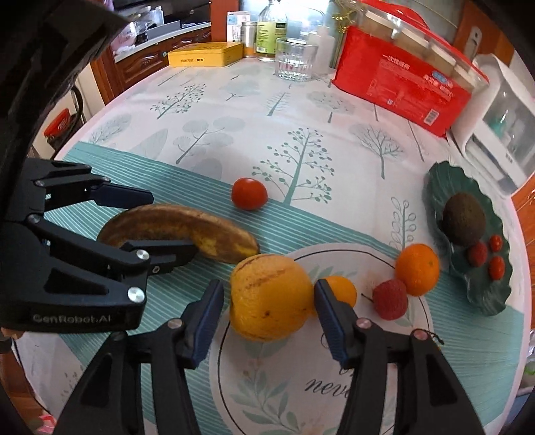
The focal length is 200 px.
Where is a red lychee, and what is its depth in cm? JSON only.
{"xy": [389, 297], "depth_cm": 12.7}
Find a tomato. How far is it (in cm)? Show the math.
Position in the image: (249, 193)
Endpoints: (231, 194), (267, 194)
Span in the image = 267 - 231 = 36 px
Real span ≈ 3.0 cm
Depth = focal length * real span / span in the image = 200 * 3.0 / 36 = 16.7 cm
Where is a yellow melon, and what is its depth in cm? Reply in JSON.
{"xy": [271, 295], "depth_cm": 9.8}
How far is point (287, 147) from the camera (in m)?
0.223
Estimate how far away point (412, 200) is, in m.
0.205
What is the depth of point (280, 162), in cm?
21.1
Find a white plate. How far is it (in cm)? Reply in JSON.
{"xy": [340, 394], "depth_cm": 11.3}
